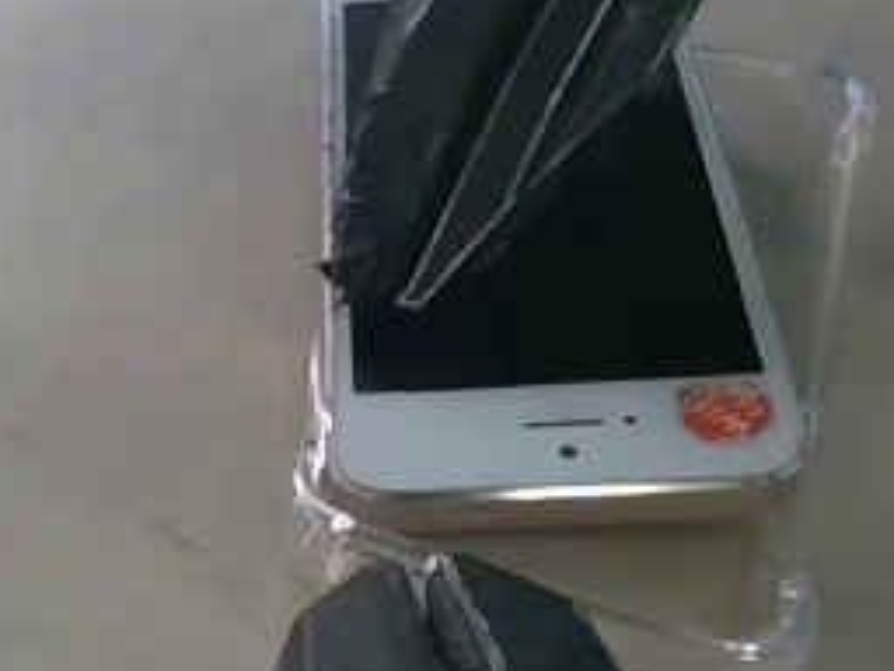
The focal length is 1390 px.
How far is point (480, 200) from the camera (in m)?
0.169
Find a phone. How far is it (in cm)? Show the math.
Position in the image: (560, 400)
Endpoints: (327, 397), (755, 268)
Size in pixels = √((755 − 327)² + (397 − 268)²) = 447 px
True size ≈ 5.9 cm
Depth = focal length × true size / size in pixels = 1390 × 5.9 / 447 = 18.3 cm
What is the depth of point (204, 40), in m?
0.239
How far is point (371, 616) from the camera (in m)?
0.084
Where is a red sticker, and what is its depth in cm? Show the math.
Position in the image: (717, 410)
Endpoints: (682, 412), (773, 412)
Size in pixels = 773 − 682 = 91 px
True size ≈ 1.1 cm
Depth = focal length × true size / size in pixels = 1390 × 1.1 / 91 = 16.8 cm
